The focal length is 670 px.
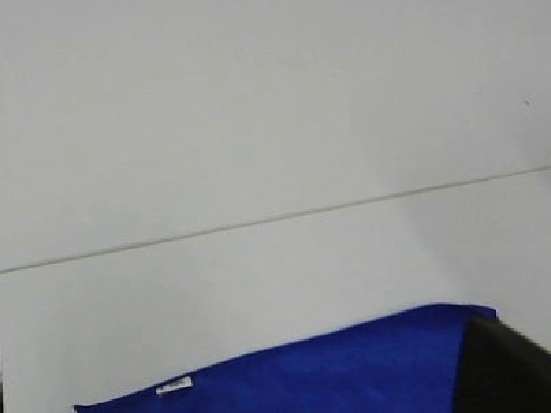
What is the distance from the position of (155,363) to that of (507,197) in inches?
15.16

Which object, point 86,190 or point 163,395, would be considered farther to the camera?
point 86,190

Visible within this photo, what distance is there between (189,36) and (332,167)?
258 mm

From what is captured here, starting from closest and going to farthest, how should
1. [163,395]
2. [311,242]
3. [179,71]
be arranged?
[163,395] → [311,242] → [179,71]

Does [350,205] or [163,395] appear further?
[350,205]

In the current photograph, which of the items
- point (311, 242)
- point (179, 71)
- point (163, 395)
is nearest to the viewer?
point (163, 395)

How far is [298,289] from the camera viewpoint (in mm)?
575

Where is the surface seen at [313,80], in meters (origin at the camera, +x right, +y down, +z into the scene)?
(0.043, -0.144, 0.772)

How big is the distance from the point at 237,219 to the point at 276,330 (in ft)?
0.392

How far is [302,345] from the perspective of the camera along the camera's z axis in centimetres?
53.8

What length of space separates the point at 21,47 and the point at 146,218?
0.947 feet

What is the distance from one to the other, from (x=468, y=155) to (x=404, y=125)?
0.073 meters

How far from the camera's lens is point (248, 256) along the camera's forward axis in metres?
0.591

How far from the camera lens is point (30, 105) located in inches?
26.75

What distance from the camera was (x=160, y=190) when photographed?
627 millimetres

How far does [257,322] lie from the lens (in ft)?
1.797

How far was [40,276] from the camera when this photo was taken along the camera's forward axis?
1.795 feet

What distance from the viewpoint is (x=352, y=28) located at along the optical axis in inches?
33.56

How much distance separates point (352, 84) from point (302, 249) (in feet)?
0.836

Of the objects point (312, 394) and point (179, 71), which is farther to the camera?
point (179, 71)

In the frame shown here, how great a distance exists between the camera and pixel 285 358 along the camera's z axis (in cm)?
52.7

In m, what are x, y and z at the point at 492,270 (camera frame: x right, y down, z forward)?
(0.192, 0.056, 0.619)

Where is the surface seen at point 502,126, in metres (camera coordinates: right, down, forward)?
(0.246, -0.088, 0.758)
